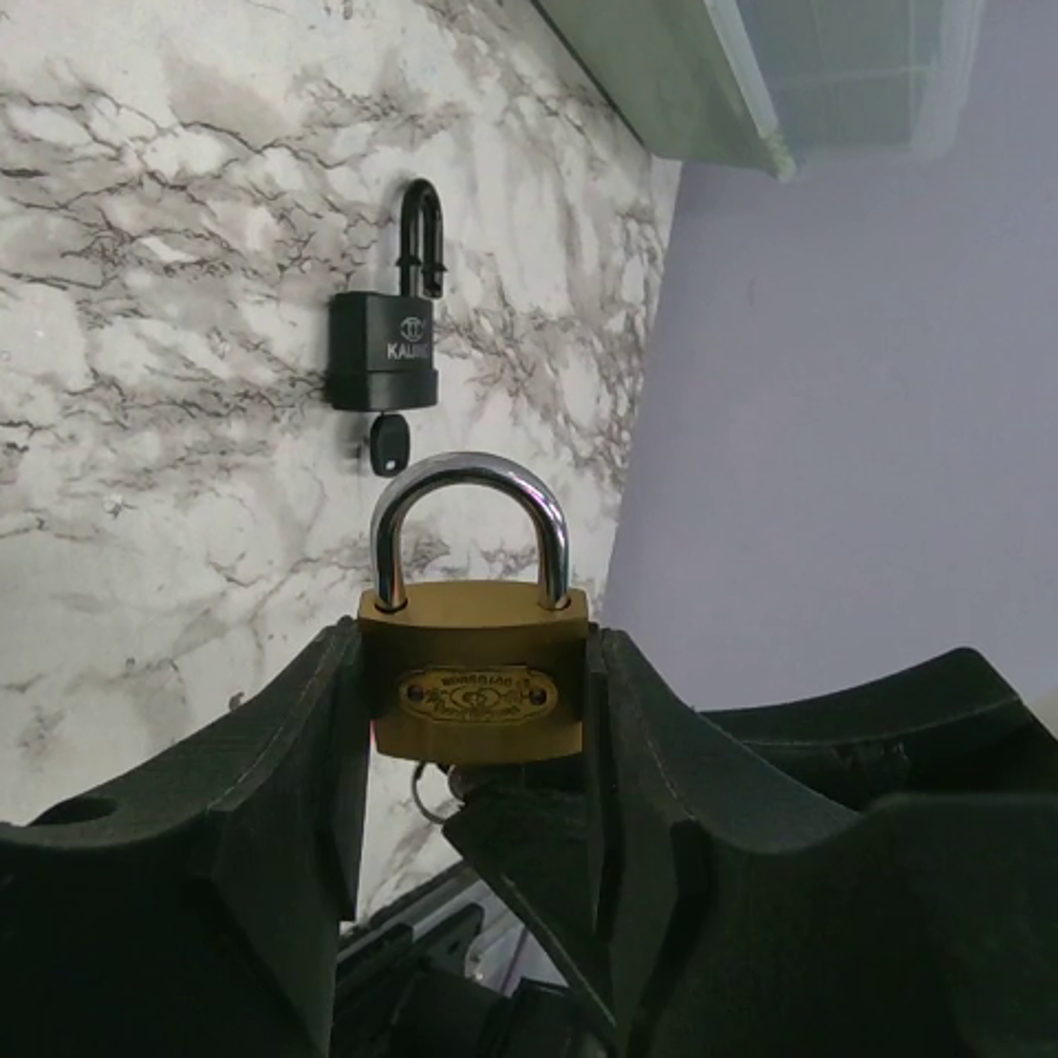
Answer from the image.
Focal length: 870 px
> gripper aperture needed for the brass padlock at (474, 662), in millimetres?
36 millimetres.
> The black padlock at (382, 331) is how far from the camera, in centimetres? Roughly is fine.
35 centimetres.
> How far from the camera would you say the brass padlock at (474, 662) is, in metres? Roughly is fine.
0.14 metres.
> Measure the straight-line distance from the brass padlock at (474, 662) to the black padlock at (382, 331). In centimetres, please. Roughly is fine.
24 centimetres.
